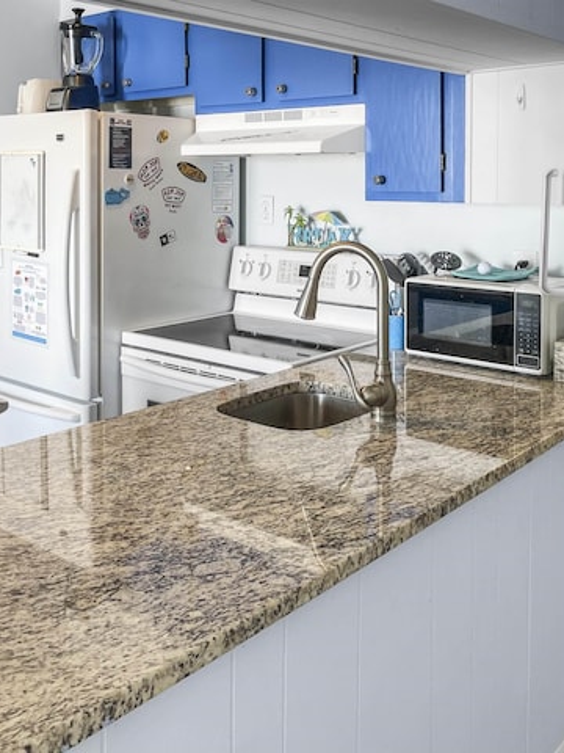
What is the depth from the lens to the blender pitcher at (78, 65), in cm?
372.1
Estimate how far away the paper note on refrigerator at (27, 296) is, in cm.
350.8
